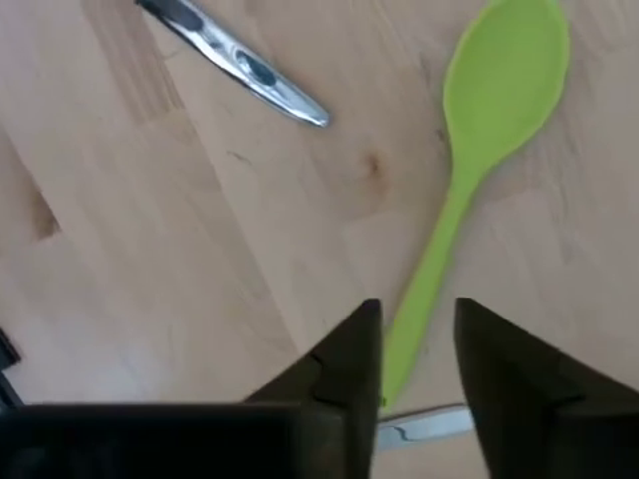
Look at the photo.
[request] To bring the green spoon at 481,173 over to the knife blade at 234,60, does the robot need to move it down or up in the image?
[reply] up
[request] As pictured, is the knife blade at 234,60 to the left or the right of the gripper fingers?
[reply] left
[request] For the green spoon at 481,173 to end up at the knife blade at 234,60, does it shift right or left?
[reply] left
